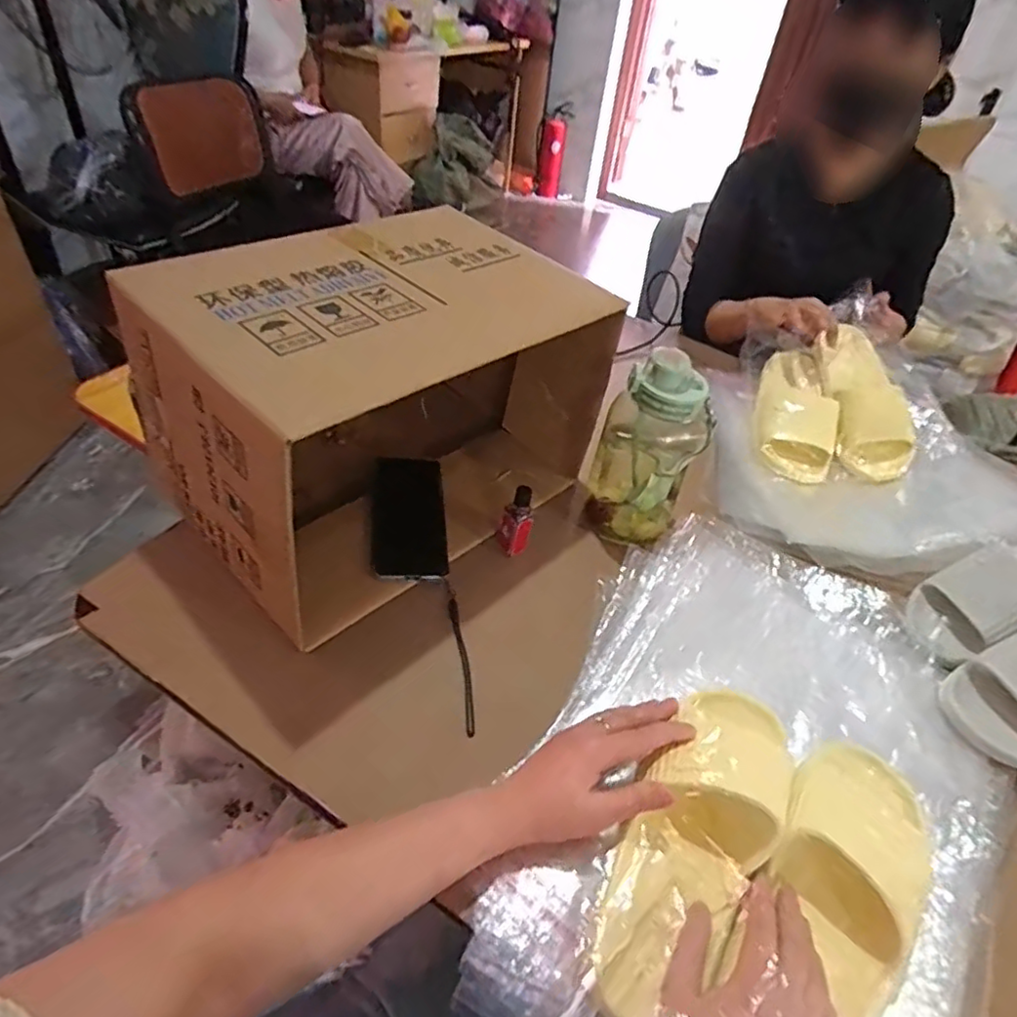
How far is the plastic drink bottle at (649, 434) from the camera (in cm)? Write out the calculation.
Edges: (689, 357), (606, 538)
Physical span parallel to the image plane ≈ 21.8 cm
Span in pixels = sqrt((689 - 606)^2 + (538 - 357)^2) = 199 px
Focal length ≈ 630 px
Distance from the camera = focal length * physical span / span in pixels = 630 * 21.8 / 199 = 69.0 cm
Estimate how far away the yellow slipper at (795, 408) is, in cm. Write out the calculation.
Edges: (801, 349), (789, 480)
Physical span parallel to the image plane ≈ 18.9 cm
Span in pixels = sqrt((801 - 789)^2 + (480 - 349)^2) = 132 px
Distance from the camera = focal length * physical span / span in pixels = 630 * 18.9 / 132 = 90.2 cm
